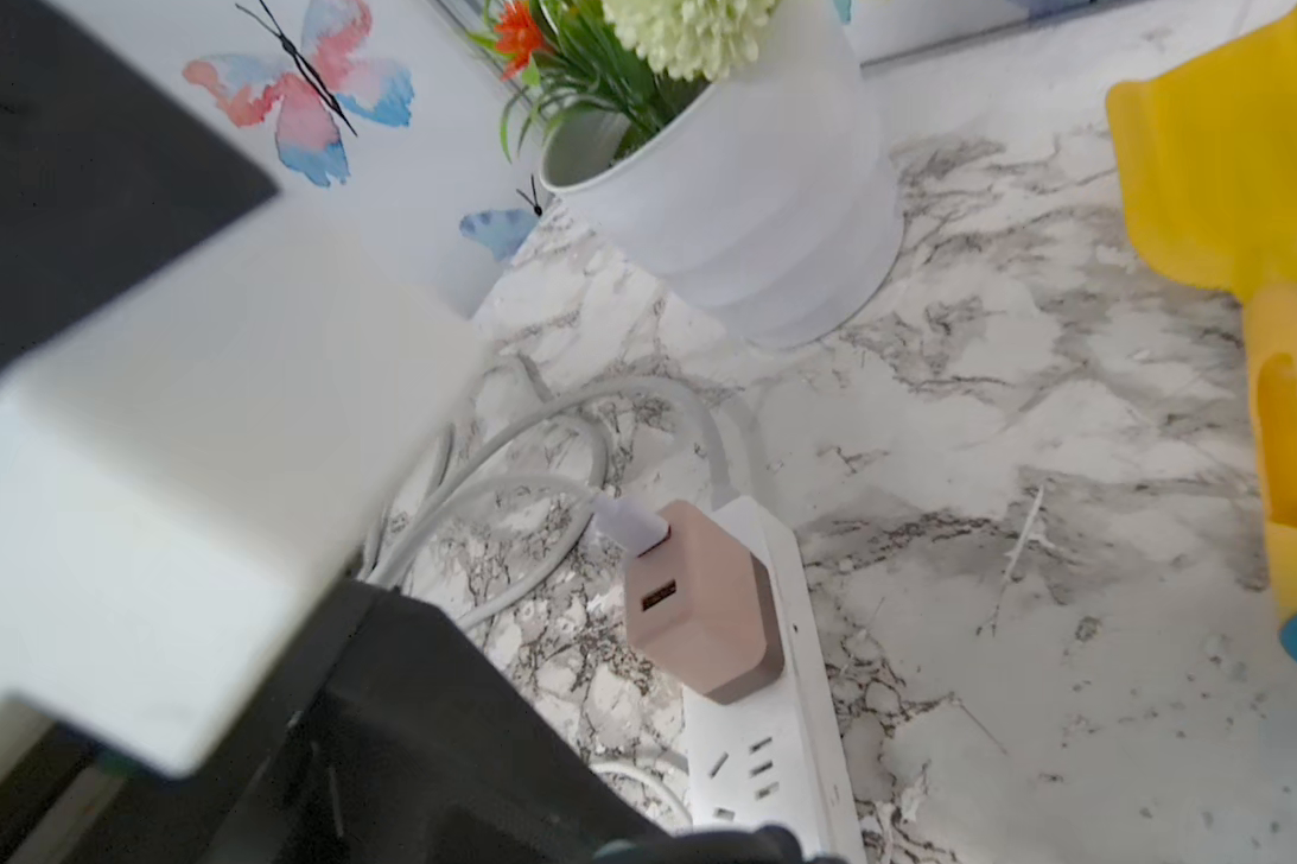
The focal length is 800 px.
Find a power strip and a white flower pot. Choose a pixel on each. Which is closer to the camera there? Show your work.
Power strip: at (768, 743), depth: about 22.9 cm
White flower pot: at (752, 204), depth: about 28.8 cm
Compare the depths: 22.9 < 28.8
Answer: power strip
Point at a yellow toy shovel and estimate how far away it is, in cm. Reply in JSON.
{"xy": [1251, 140], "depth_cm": 25.1}
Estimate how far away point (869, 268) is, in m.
0.334
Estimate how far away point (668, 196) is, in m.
0.279
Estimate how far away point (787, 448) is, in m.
0.329
